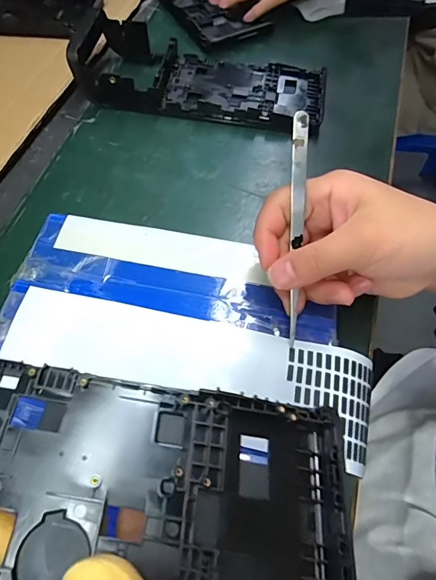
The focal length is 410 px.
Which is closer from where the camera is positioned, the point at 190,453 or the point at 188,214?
the point at 190,453

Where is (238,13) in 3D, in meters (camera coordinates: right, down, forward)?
(0.020, -0.290, 0.412)

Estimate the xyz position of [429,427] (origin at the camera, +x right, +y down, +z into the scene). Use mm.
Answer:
(152, 98, 322)

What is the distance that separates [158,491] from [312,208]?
0.546ft

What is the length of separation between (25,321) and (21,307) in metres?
0.011

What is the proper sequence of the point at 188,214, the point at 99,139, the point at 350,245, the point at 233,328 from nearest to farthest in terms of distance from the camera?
the point at 350,245
the point at 233,328
the point at 188,214
the point at 99,139

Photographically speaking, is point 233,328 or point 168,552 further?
point 233,328

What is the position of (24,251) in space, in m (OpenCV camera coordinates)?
(-0.140, -0.028, 0.282)

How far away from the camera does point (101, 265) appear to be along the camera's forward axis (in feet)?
0.891

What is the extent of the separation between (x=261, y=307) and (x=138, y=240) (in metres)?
0.097

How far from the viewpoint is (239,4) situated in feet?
1.357

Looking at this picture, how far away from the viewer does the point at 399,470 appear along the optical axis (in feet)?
1.010

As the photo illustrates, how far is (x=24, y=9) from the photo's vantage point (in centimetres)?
38.7

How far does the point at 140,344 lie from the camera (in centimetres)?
24.5

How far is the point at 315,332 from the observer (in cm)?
25.8

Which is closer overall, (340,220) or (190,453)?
(190,453)

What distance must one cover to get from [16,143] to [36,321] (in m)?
0.161

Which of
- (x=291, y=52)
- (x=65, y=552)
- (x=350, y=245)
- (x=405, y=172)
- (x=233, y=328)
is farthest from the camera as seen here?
(x=405, y=172)

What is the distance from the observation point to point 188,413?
0.157 metres

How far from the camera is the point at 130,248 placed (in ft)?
0.918

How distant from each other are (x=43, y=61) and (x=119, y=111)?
93mm

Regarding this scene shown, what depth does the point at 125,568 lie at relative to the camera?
0.108 meters

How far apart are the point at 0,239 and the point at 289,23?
35.8 centimetres
